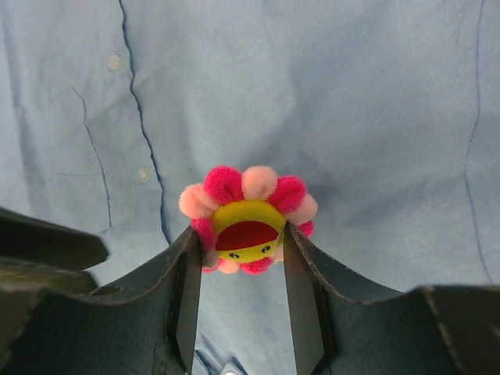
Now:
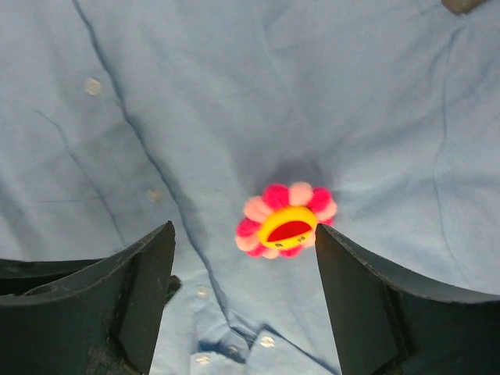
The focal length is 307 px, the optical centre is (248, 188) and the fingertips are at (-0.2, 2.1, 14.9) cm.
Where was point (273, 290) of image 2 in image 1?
[240, 314]
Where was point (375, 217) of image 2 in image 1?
[378, 225]
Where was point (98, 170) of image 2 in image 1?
[104, 144]
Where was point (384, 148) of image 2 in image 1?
[390, 126]
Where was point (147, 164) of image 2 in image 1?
[141, 140]
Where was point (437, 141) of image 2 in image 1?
[469, 116]
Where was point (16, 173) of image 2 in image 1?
[46, 143]
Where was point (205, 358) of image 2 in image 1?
out of view
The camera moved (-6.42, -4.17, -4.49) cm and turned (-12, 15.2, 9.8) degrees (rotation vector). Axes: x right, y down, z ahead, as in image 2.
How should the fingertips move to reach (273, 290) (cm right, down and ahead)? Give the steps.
Same point in image 1: (240, 314)
Lens distortion: small
Corrected for the turn = (240, 314) rotated by (12, -15.2, -9.8) degrees = (175, 253)
Shift in x = 175 - 273 = -98 px
Pixels from centre = 175 - 248 = -73 px
Depth = (focal length × move right - pixels from centre × move ahead) / shift = (307 × (-6.42) - (-73) × (-4.49)) / (-98) = (-1970.94 - 327.77) / (-98) = -2298.71 / (-98) = 23.5 cm
Right of the camera = (x - centre x) × depth / focal length = (273 - 248) × 23.5 / 307 = 1.9 cm
Down from the camera = (y - centre y) × depth / focal length = (290 - 188) × 23.5 / 307 = 7.8 cm
From the fingertips = (right, down, depth) - fingertips = (1.9, 7.8, 23.5) - (-0.2, 2.1, 14.9) = (2.1, 5.7, 8.6) cm
Between the fingers? no
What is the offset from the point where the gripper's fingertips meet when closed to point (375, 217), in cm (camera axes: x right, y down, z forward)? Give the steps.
Same point in image 1: (378, 225)
Lens distortion: small
Corrected for the turn = (378, 225) rotated by (12, -15.2, -9.8) degrees = (289, 146)
Shift in x = 289 - 375 = -86 px
Pixels from centre = 289 - 248 = 41 px
Depth = (focal length × move right - pixels from centre × move ahead) / shift = (307 × (-6.42) - 41 × (-4.49)) / (-86) = (-1970.94 - (-184.09)) / (-86) = -1786.85 / (-86) = 20.8 cm
Right of the camera = (x - centre x) × depth / focal length = (375 - 248) × 20.8 / 307 = 8.6 cm
Down from the camera = (y - centre y) × depth / focal length = (217 - 188) × 20.8 / 307 = 2.0 cm
From the fingertips = (right, down, depth) - fingertips = (8.6, 2.0, 20.8) - (-0.2, 2.1, 14.9) = (8.8, -0.1, 5.9) cm
Between the fingers? no
